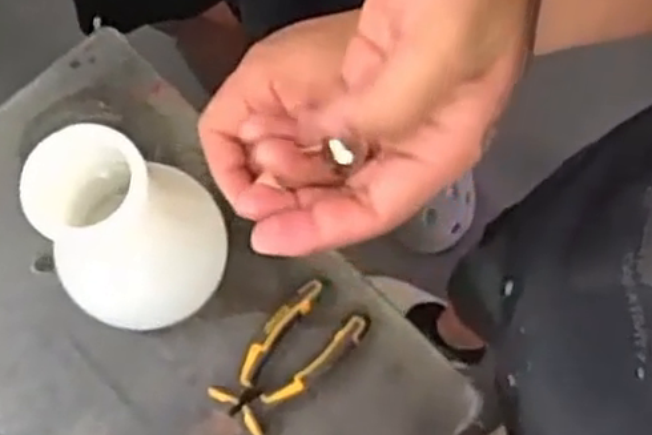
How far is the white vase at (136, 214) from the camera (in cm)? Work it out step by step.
Endpoints: (26, 218), (224, 218)
Real span: about 12.3 cm
Span in the image = 224 - 26 = 198 px
Focal length: about 870 px
Depth = focal length * real span / span in the image = 870 * 12.3 / 198 = 54.0 cm
